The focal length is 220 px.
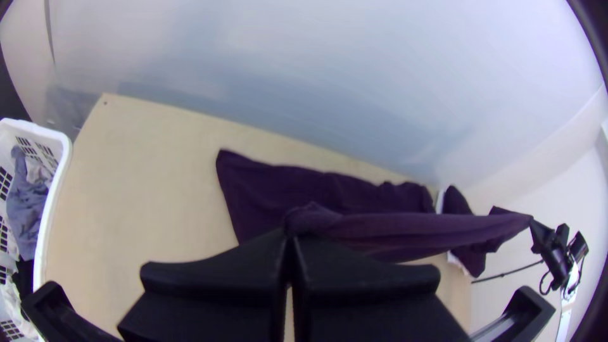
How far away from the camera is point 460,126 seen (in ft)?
1.735

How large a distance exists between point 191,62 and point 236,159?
10.79 inches

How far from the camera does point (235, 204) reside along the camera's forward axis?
337 millimetres

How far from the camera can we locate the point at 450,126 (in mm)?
535

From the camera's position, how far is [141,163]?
0.993 feet

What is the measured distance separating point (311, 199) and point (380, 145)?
1.264ft

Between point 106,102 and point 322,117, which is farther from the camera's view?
point 322,117

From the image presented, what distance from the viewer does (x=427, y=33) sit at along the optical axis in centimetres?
31.4

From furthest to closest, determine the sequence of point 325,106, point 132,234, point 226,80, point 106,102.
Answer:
point 325,106
point 226,80
point 106,102
point 132,234

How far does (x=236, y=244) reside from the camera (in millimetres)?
315

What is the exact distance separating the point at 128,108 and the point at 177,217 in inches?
9.62

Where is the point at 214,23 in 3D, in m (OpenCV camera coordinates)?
(-0.148, -0.302, 0.342)

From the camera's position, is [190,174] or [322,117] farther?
[322,117]

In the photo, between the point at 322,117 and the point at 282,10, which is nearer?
the point at 282,10

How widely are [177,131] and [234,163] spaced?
123 mm

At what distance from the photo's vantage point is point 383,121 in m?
0.563

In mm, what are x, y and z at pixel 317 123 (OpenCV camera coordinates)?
(80, -144, 589)

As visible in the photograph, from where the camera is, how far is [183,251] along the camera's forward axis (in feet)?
0.912

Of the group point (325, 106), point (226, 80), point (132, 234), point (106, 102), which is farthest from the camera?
point (325, 106)

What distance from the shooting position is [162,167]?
12.47 inches

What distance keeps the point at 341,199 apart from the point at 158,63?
53.0 cm

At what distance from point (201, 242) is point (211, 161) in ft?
0.455

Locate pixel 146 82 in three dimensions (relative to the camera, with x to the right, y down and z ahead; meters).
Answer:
(-0.380, -0.248, 0.457)
